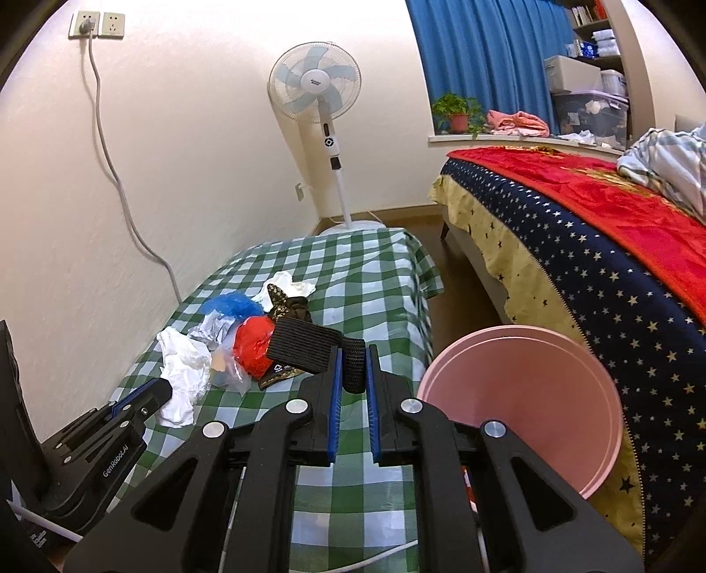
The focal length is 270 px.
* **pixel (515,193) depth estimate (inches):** 17.3
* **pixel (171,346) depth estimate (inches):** 7.6
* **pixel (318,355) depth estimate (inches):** 5.2
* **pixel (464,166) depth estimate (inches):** 29.7
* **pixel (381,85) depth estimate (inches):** 47.0
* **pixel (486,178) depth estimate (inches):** 22.8
